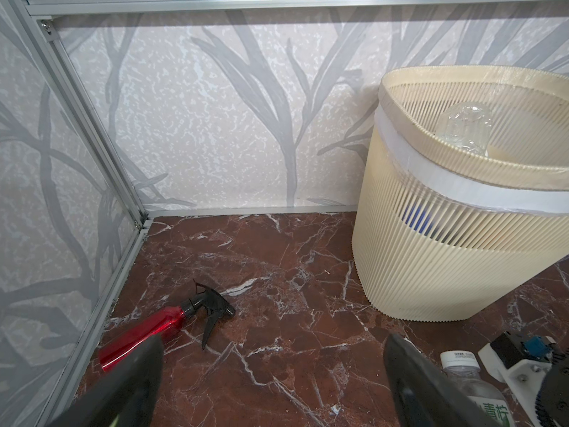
Question: Tell me if the bin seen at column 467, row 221 is further right than the fingers.
Answer: yes

Question: Tell me if the red metallic spray bottle is further right than the fingers.
Answer: no

Question: How far past the fingertips, in the pointing direction, is the red metallic spray bottle?
Answer: ~201 mm

